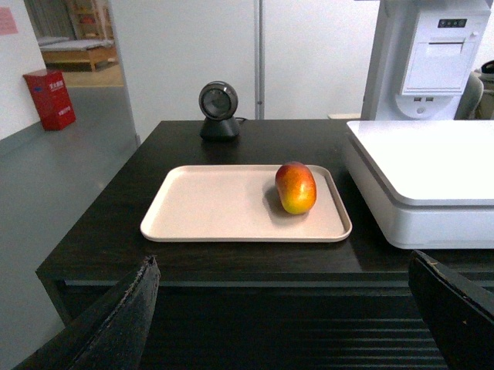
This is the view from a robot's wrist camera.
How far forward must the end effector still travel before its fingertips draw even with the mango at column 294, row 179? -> ~0.337 m
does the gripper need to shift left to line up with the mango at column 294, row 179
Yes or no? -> No
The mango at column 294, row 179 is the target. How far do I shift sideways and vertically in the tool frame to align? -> 0.053 m to the right, 0.151 m down
